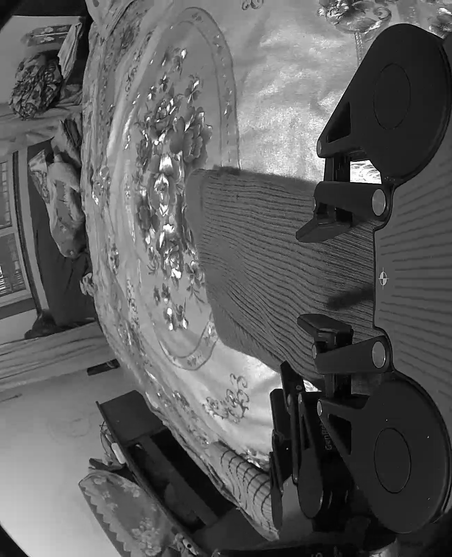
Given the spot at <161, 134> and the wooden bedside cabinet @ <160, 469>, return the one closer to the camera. The spot at <161, 134>.
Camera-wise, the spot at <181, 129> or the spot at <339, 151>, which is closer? The spot at <339, 151>.
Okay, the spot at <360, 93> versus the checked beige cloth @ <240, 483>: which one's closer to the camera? The spot at <360, 93>.
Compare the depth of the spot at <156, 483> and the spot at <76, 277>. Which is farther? The spot at <76, 277>.
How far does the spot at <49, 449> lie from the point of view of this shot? 127 cm.
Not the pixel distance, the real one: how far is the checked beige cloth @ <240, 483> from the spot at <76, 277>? 204 cm.
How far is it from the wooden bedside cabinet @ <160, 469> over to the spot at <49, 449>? 118 cm.
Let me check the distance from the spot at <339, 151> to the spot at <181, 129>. 35 cm.
